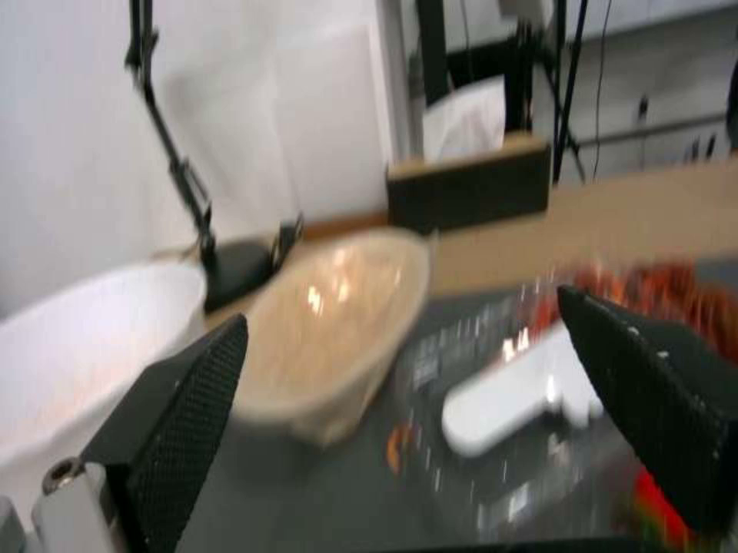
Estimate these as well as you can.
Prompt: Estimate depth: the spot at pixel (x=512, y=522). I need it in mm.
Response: approximately 199 mm

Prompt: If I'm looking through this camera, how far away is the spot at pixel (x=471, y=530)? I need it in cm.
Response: approximately 20.3 cm

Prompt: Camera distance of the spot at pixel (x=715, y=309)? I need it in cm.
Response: approximately 27.9 cm

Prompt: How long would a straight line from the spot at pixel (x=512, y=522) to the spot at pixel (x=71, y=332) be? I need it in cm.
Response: approximately 41.9 cm

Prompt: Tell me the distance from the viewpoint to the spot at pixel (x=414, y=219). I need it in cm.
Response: approximately 53.8 cm

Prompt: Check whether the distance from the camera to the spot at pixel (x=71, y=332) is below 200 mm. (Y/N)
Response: N

